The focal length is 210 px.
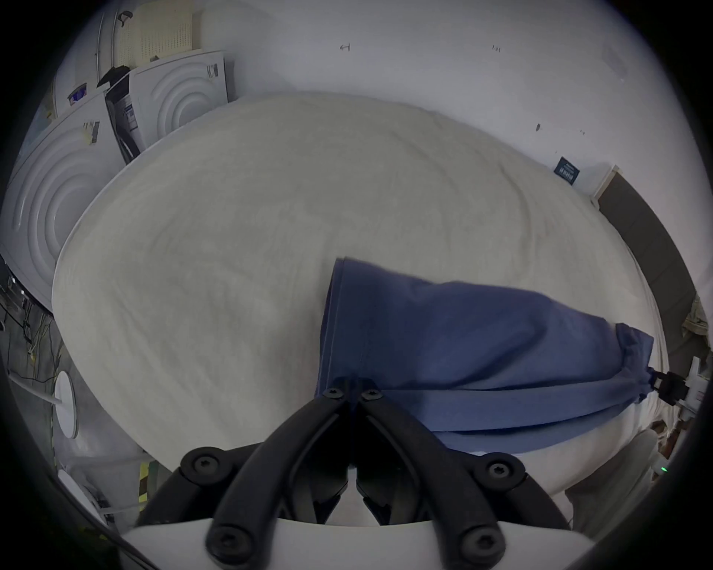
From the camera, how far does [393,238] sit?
0.639ft

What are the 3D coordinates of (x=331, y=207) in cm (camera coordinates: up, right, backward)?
(8.2, -2.7, -20.9)

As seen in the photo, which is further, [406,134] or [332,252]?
[406,134]

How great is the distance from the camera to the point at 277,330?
138 millimetres

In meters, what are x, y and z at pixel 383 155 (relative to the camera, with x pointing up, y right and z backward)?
(0.205, 0.042, -0.290)

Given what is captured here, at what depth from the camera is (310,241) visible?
0.598 ft

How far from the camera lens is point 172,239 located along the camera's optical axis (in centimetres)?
16.8

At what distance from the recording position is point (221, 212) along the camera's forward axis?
19.3 centimetres

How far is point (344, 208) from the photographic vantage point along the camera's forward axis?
0.210 metres

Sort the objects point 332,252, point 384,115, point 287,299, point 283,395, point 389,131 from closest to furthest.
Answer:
point 283,395
point 287,299
point 332,252
point 389,131
point 384,115

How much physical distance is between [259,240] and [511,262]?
0.270m

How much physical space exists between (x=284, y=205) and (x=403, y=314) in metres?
0.162

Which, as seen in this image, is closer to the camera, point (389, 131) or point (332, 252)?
point (332, 252)

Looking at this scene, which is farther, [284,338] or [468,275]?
[468,275]

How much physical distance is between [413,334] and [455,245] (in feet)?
0.377

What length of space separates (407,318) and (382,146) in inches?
12.26

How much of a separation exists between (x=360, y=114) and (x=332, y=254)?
0.493 m

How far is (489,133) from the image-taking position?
715mm

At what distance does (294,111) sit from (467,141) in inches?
18.94

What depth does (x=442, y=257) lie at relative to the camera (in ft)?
0.625

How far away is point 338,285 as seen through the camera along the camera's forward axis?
6.15 inches

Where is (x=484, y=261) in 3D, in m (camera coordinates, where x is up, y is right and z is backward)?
(0.026, 0.135, -0.196)

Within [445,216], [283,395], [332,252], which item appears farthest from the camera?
[445,216]
